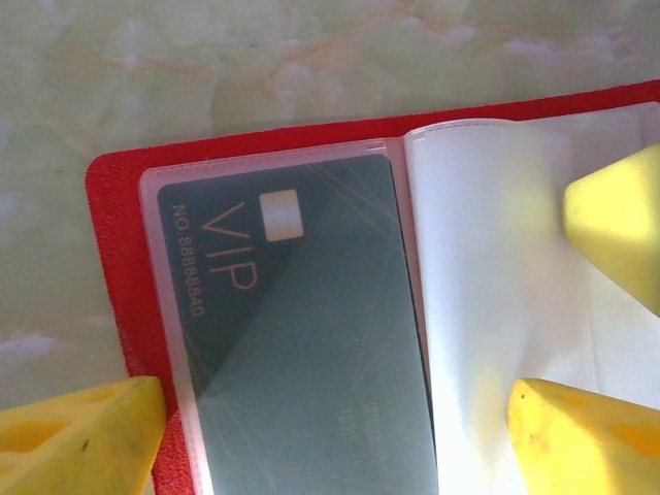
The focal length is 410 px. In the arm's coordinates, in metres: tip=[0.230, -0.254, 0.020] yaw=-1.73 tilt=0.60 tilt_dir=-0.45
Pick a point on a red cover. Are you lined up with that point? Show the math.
Red cover: at (113, 174)
Spot straight below the gripper: (334, 373)
Gap right in the picture ≈ -0.051 m
Gap up in the picture ≈ 0.045 m
Picture right, in the arm's axes = (cos(yaw), sin(yaw)) = (cos(-1.73), sin(-1.73)) = (-0.159, -0.987)
Picture up, in the arm's axes = (-sin(yaw), cos(yaw)) = (0.987, -0.159)
Move = gap right · picture right + gap up · picture up = -0.051 · (-0.159, -0.987) + 0.045 · (0.987, -0.159) = (0.053, 0.043) m
New position = tip + move = (0.230, -0.254) + (0.053, 0.043) = (0.283, -0.211) m
Length of the move = √(0.053² + 0.043²) = 0.068 m
Lined up (within 0.02 m)? 0.068 ≥ 0.02, so no
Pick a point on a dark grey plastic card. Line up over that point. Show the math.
Dark grey plastic card: at (287, 257)
Spot straight below the gripper: (334, 373)
Gap right in the picture ≈ -0.011 m
Gap up in the picture ≈ 0.027 m
Picture right, in the arm's axes = (cos(yaw), sin(yaw)) = (cos(-1.73), sin(-1.73)) = (-0.159, -0.987)
Picture up, in the arm's axes = (-sin(yaw), cos(yaw)) = (0.987, -0.159)
Move = gap right · picture right + gap up · picture up = -0.011 · (-0.159, -0.987) + 0.027 · (0.987, -0.159) = (0.028, 0.007) m
New position = tip + move = (0.230, -0.254) + (0.028, 0.007) = (0.258, -0.247) m
Length of the move = √(0.028² + 0.007²) = 0.029 m
Lined up already (within 0.02 m)? 0.029 ≥ 0.02, so no
